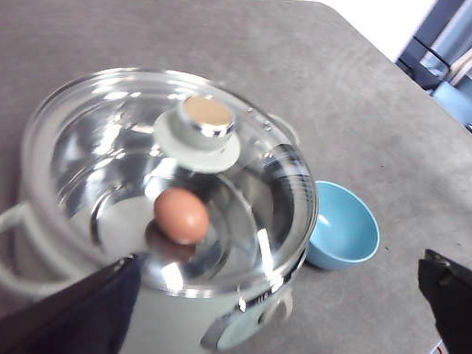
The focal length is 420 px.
The direct distance between the egg at <181, 217> and the lid at <119, 137> works out to 96 mm.
The physical width of the egg comes out to 60 mm.
The real width of the lid is roughly 235 mm.
